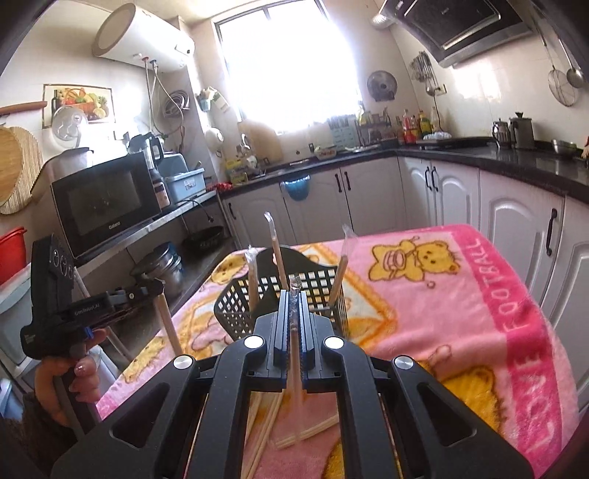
- distance between the spot at (394, 257) and the blanket near (460, 306): 224 millimetres
- the blanket near (460, 306) distance from viewpoint: 290 millimetres
- camera-to-spot at (239, 299) distance: 360 millimetres
- direct distance the spot at (322, 387)–the spot at (430, 344): 283 millimetres
